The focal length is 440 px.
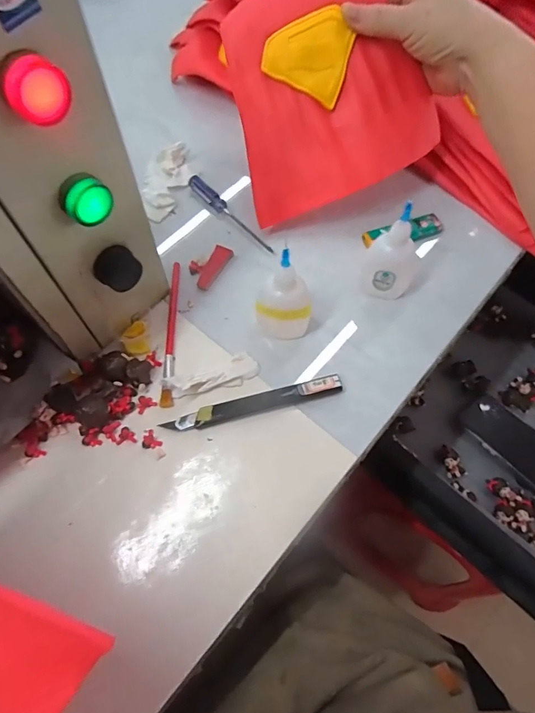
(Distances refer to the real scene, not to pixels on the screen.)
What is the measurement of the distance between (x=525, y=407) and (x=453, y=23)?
1.705ft

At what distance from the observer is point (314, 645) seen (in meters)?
0.395

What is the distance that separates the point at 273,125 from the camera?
15.71 inches

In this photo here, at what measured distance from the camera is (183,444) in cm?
34.0

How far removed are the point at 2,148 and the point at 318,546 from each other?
1.456 ft

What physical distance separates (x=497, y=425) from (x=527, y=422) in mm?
48

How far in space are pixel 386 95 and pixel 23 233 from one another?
1.060 feet

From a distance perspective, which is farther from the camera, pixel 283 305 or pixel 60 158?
pixel 283 305

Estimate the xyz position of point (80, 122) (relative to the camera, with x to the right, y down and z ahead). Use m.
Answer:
(-0.104, -0.130, 0.241)

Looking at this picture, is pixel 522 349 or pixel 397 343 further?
pixel 522 349

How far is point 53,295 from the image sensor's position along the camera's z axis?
0.977 feet

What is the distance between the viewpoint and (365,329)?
38.9cm

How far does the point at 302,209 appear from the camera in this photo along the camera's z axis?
421mm

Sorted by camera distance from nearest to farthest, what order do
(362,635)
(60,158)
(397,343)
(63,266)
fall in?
(60,158) < (63,266) < (397,343) < (362,635)

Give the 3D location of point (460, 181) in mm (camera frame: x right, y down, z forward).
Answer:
(199, -180, 449)

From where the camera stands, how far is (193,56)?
1.698ft

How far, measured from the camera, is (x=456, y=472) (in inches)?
23.94

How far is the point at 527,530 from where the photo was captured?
57.6 cm

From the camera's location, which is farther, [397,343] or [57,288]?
[397,343]

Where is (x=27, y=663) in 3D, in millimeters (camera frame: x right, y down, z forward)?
(-100, 128, 182)

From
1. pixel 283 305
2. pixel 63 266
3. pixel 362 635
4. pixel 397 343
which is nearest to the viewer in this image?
pixel 63 266

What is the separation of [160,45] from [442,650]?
2.511 feet

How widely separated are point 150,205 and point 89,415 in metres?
0.232
